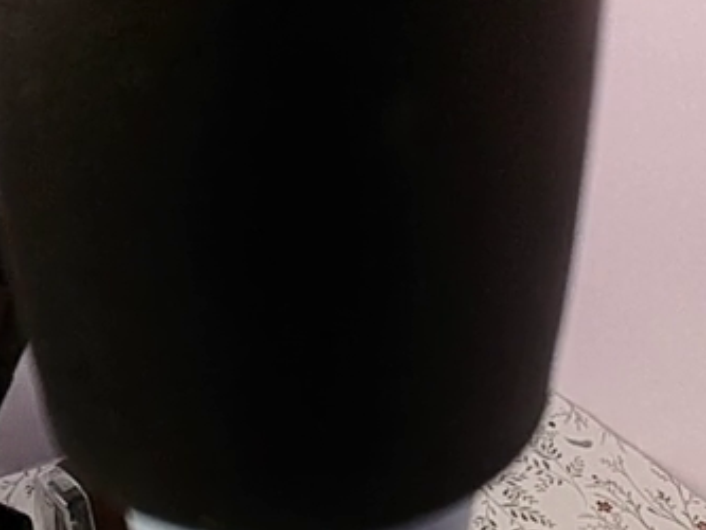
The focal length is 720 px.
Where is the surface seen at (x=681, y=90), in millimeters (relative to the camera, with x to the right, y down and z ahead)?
(262, -144, 530)

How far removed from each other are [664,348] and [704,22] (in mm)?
280

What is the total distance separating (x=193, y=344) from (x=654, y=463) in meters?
0.678

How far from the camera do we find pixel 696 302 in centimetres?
55.9

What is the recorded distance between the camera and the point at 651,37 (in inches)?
21.35

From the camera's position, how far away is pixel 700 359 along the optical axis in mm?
564

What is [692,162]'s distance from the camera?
0.538m

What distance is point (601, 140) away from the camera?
619 mm

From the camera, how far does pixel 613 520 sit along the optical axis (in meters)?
0.553

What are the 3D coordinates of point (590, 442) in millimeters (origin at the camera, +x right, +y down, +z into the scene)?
(230, 165, 655)

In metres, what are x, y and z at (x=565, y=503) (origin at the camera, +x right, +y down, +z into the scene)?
(0.183, 0.199, 0.575)

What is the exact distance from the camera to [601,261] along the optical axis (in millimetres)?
650

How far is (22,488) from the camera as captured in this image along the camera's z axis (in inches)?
22.78

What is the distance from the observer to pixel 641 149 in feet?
1.906
